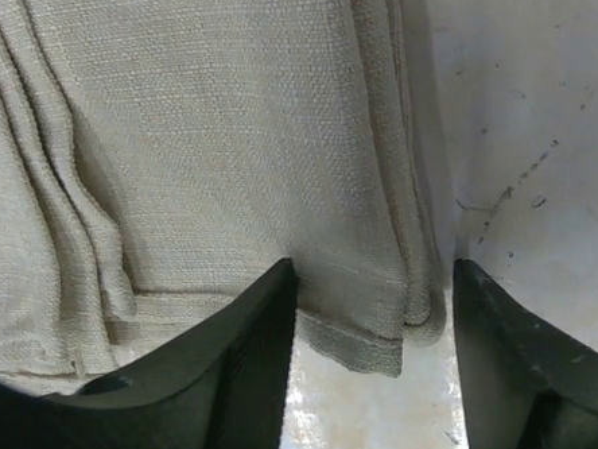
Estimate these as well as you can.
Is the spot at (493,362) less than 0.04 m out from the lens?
No
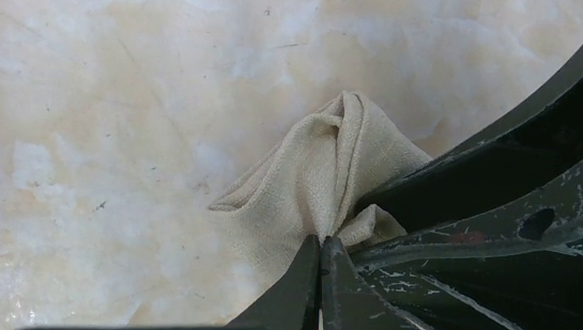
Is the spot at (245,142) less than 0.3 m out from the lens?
Yes
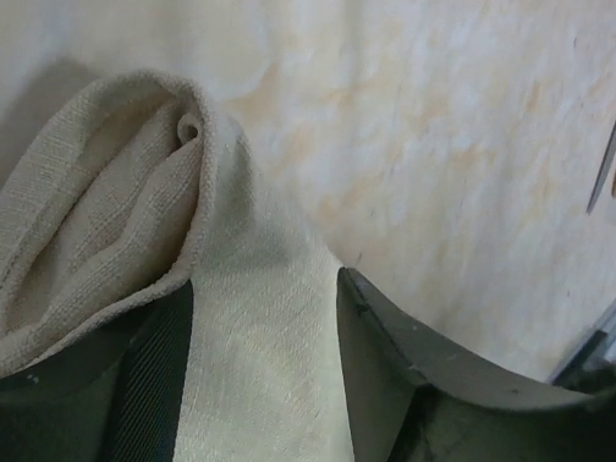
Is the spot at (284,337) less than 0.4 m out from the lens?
Yes
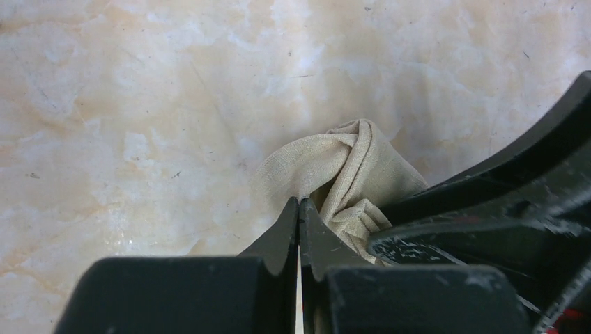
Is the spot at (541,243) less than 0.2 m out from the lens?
Yes
